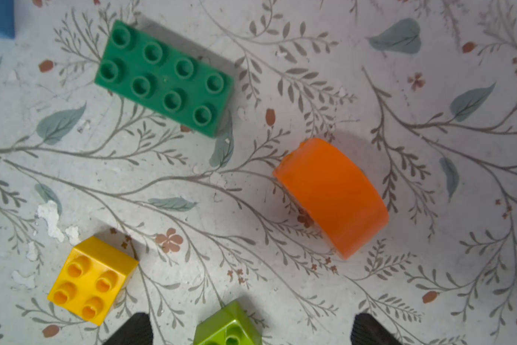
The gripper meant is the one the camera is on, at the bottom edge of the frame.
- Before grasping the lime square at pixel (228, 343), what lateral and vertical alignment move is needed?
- 1.4 cm to the left and 5.2 cm down
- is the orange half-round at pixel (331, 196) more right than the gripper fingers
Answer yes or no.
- Yes
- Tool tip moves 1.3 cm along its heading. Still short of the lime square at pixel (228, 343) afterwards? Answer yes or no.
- Yes
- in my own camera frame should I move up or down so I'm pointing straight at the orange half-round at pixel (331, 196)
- Up
